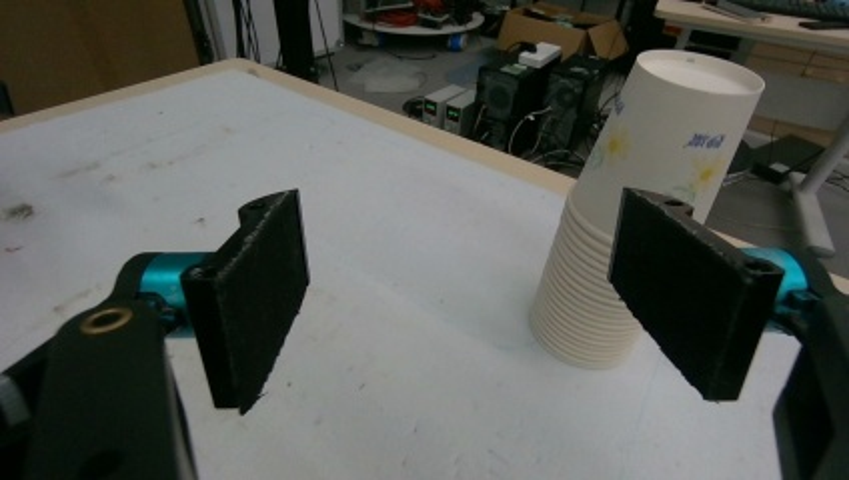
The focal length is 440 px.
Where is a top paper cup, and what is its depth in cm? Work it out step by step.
Location: (685, 103)
Opposite edges: (608, 120), (723, 171)
Apparent span = √((723 − 608)² + (171 − 120)²) = 126 px
Actual span ≈ 5.5 cm
Depth = focal length × actual span ÷ apparent span = 440 × 5.5 ÷ 126 = 19.2 cm
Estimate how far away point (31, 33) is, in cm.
138.8
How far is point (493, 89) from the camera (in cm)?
156.4
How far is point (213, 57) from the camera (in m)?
1.828
